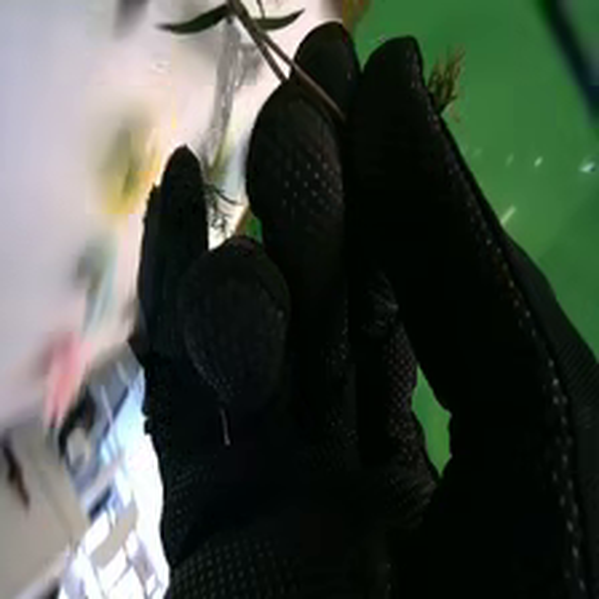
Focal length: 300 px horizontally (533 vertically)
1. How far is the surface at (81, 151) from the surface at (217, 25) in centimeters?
about 8.9 cm
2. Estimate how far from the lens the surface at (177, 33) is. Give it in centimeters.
about 17.0 cm
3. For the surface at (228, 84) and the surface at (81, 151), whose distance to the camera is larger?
the surface at (228, 84)
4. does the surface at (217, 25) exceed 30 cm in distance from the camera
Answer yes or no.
no
